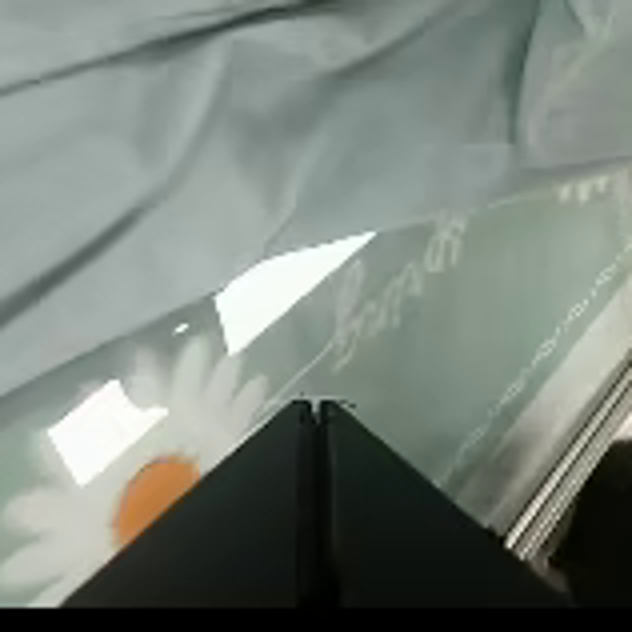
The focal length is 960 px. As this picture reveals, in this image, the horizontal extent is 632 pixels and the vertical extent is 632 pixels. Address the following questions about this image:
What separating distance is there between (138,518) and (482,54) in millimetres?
253

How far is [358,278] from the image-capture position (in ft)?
1.308

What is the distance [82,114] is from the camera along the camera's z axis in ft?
0.951

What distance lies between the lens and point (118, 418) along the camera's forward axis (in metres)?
0.321

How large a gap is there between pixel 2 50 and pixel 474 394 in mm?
291

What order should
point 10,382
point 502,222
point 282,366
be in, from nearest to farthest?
point 10,382 → point 282,366 → point 502,222

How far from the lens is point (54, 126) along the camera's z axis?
0.284m

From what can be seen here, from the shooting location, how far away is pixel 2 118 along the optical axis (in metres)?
0.272

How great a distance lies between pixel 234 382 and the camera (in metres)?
0.357

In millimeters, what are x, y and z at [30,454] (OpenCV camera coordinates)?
(-88, 43, 299)

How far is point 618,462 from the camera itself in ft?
1.792

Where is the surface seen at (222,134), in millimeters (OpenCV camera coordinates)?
(-32, -63, 331)

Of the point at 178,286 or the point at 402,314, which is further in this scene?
the point at 402,314

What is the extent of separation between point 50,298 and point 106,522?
81mm

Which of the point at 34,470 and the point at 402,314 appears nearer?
the point at 34,470

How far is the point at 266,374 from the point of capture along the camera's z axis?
1.210 feet

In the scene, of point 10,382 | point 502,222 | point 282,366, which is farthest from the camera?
point 502,222

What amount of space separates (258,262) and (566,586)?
0.301 metres

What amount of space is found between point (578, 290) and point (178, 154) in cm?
29.5

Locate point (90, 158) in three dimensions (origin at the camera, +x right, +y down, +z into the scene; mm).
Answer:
(-69, -49, 295)

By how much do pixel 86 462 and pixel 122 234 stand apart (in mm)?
75

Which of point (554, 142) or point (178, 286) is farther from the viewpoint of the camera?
point (554, 142)

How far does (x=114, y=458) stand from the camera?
32.3cm
